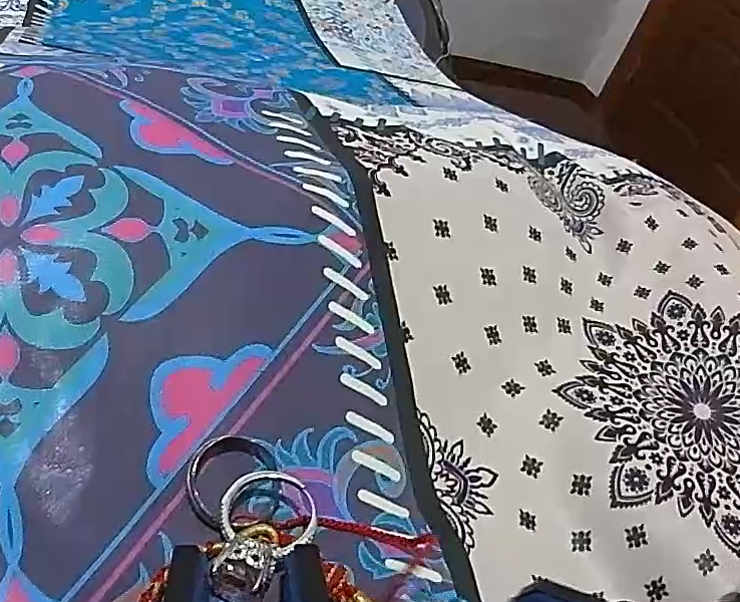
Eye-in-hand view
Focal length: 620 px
- pixel 27,470 camera distance: 111 mm
- pixel 676,568 distance from viewpoint: 149 mm
- camera-to-pixel 588,133 distance: 1984 mm
- est. distance pixel 704,181 to pixel 633,171: 1584 mm
